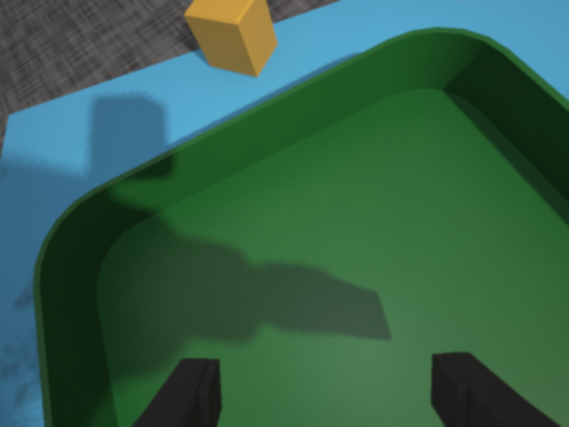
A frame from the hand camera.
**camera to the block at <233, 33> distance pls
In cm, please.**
~18.8 centimetres

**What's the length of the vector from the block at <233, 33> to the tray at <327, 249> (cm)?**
~12.4 centimetres

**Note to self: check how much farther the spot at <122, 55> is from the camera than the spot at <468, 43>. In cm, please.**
~10.4 centimetres

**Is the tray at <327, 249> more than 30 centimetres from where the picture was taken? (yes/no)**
no

